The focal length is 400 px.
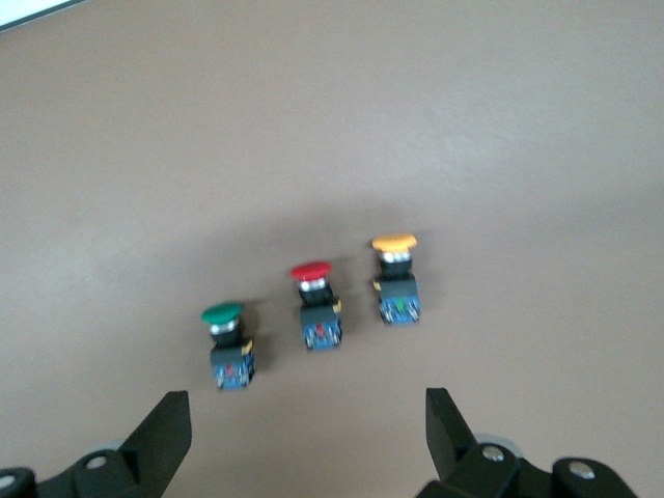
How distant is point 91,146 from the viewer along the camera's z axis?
0.39 metres

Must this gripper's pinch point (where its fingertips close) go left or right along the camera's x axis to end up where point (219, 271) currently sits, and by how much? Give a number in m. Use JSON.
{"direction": "left", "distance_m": 0.103}

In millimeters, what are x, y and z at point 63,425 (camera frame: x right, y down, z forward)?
(-299, 194, 439)

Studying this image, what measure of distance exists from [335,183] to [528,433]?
309 mm

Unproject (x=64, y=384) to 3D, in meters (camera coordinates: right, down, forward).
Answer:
(-0.293, 0.145, 0.431)

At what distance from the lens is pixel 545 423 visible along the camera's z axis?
39.0 cm

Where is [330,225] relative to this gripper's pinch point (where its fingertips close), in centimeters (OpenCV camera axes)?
(0.7, -8.3, 21.5)

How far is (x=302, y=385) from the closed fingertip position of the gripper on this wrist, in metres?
0.26

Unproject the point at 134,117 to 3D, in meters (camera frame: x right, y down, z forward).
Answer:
(-0.191, -0.127, 0.380)

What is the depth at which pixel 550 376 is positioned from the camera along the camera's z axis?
0.38m

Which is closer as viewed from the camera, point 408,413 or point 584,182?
point 584,182

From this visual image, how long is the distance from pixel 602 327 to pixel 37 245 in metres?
0.56

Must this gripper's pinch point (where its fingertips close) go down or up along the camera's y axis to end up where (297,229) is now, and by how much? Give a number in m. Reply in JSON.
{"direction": "up", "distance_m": 0.080}

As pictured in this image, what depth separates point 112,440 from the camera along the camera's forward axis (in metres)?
0.44

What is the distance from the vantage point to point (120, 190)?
0.39 meters

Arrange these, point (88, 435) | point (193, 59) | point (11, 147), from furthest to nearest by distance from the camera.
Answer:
point (88, 435), point (11, 147), point (193, 59)

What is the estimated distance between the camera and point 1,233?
411 millimetres

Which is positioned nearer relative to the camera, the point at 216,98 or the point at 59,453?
the point at 216,98

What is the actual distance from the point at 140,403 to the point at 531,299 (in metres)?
0.41

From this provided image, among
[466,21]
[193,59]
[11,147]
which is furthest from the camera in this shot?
[11,147]

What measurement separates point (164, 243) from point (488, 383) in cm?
34.6

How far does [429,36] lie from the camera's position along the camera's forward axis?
346mm

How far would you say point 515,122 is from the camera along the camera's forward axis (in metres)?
0.35

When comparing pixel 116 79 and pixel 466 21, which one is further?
pixel 116 79

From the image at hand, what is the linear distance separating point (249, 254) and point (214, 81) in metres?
0.16

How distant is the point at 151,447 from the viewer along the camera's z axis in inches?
4.65

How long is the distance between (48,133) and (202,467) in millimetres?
379
